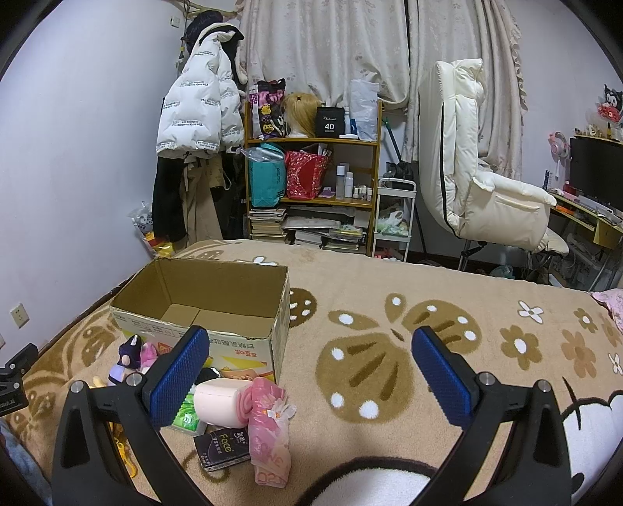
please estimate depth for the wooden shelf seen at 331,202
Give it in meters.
Depth: 1.218 m.

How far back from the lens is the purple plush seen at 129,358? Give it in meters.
I'd say 0.211 m.

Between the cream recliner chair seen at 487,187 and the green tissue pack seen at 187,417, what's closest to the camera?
the green tissue pack

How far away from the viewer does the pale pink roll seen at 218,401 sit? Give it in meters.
Around 0.200 m.

